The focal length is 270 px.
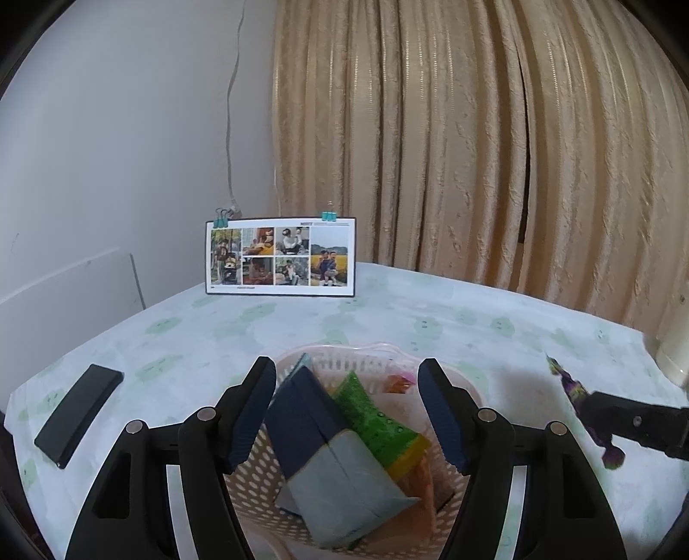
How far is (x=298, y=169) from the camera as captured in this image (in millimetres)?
1068

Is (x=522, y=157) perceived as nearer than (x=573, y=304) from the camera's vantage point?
Yes

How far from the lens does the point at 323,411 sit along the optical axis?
0.139 meters

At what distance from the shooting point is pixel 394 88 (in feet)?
2.365

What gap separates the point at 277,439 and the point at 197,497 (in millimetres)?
114

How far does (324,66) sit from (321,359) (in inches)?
45.98

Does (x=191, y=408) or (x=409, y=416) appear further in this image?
(x=191, y=408)

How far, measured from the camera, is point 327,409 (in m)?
0.140

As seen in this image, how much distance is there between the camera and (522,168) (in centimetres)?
63.6

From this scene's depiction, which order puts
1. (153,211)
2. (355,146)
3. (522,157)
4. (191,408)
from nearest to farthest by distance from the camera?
1. (191,408)
2. (522,157)
3. (153,211)
4. (355,146)

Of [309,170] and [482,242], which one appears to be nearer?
[482,242]

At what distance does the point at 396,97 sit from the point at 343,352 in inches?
36.01

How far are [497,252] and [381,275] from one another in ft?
1.681

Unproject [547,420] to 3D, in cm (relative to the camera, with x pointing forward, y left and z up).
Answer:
(20.5, -22.4, -14.2)

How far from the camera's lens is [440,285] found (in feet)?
1.604

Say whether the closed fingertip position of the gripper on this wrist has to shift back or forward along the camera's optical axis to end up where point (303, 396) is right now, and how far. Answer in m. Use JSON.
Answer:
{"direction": "forward", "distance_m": 0.023}

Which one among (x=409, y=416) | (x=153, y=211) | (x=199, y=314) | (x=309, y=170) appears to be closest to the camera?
(x=409, y=416)

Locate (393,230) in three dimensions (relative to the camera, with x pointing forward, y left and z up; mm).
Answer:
(949, -175, 226)

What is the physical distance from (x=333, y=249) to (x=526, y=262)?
72.6cm

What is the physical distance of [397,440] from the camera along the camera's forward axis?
0.121 metres

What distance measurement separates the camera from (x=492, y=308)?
43.5 centimetres

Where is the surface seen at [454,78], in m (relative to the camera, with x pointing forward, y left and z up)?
(0.659, -0.387, 0.764)

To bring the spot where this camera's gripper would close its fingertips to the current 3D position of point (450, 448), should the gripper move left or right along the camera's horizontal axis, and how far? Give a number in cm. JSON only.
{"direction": "right", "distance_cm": 3.4}

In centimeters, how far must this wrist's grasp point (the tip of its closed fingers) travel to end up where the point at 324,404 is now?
3.5

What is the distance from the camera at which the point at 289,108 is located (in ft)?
3.201

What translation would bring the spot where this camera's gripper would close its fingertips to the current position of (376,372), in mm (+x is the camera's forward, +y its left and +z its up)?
(84, -26, -32)

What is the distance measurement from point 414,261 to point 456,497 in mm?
861
